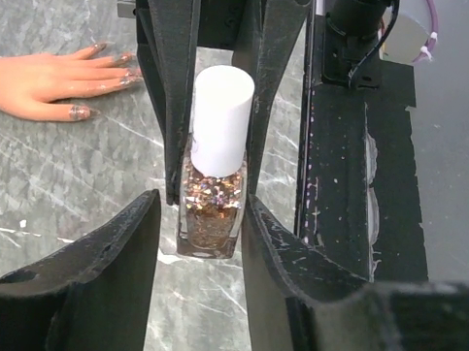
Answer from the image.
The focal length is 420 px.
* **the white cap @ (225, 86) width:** 15 millimetres
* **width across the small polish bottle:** 19 millimetres
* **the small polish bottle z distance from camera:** 125 millimetres
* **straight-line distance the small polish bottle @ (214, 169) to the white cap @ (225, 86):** 28 millimetres
